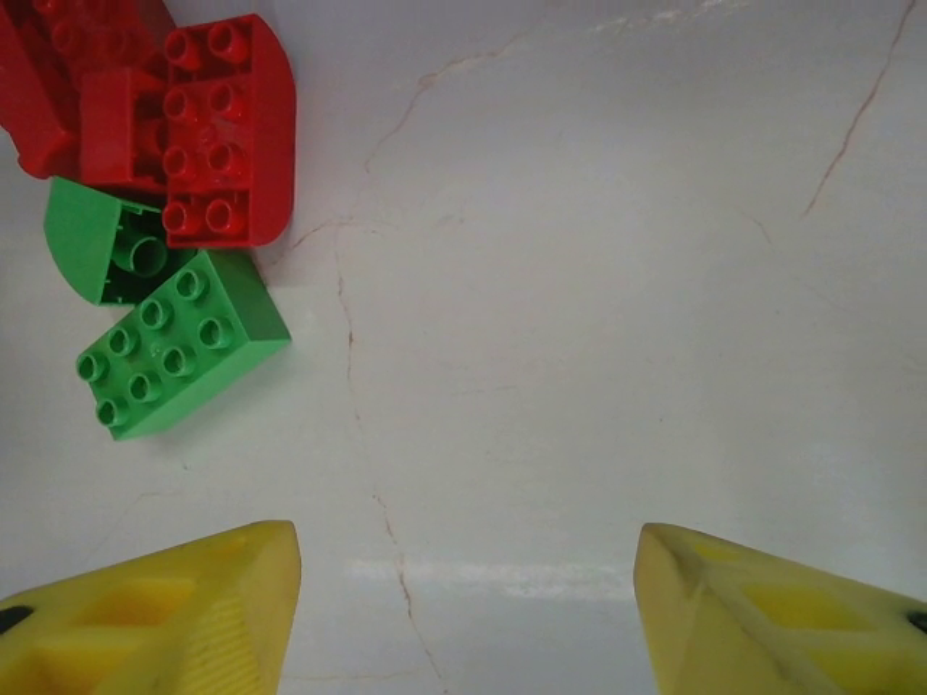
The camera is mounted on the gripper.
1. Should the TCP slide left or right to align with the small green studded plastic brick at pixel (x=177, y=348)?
left
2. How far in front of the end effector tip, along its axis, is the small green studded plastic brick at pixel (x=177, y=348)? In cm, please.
7.5 centimetres
